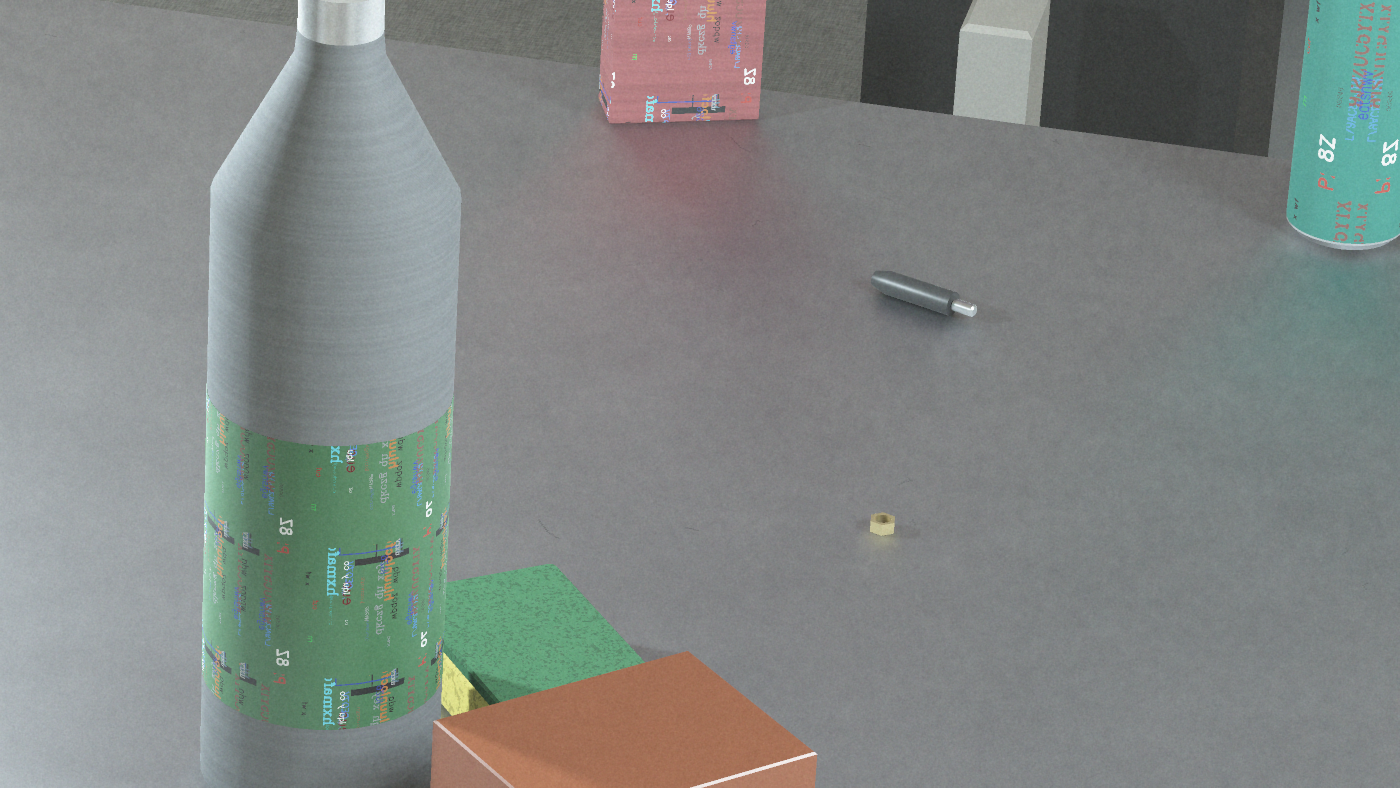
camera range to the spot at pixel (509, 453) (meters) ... 2.4
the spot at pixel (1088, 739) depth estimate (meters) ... 2.2
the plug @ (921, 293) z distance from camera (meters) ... 2.5
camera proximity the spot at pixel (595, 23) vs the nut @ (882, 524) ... nut @ (882, 524)
